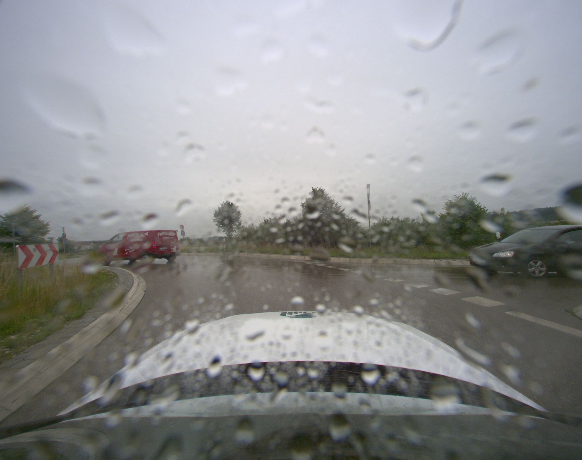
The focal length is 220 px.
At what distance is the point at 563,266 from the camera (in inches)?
239

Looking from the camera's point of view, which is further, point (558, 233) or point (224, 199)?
point (224, 199)

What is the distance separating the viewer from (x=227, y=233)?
27312 millimetres

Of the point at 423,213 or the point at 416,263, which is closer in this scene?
the point at 416,263

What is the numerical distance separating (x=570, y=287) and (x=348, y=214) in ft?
59.9

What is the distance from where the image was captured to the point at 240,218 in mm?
27787

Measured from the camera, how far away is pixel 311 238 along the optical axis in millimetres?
21052

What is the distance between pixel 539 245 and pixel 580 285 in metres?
1.33

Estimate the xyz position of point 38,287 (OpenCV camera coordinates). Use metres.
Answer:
(-5.19, 1.17, 4.40)

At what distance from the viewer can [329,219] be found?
2037 cm

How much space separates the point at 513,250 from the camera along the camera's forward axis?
20.9 feet

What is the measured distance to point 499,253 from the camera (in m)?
6.57

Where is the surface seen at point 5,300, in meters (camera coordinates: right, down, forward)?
(-4.77, 1.17, 3.59)

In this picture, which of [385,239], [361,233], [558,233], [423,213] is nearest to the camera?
[558,233]

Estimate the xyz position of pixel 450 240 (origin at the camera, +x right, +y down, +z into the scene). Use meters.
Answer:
(11.86, 0.88, 16.61)

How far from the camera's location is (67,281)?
5.28m

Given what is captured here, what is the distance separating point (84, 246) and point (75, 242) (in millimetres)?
45678

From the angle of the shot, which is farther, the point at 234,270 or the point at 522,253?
the point at 234,270

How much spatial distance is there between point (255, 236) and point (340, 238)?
943cm

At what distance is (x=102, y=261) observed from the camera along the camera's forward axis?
8.18 metres

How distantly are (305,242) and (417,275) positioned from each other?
536 inches

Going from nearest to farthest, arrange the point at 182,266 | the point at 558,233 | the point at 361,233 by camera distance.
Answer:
the point at 558,233
the point at 182,266
the point at 361,233

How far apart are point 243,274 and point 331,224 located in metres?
11.6
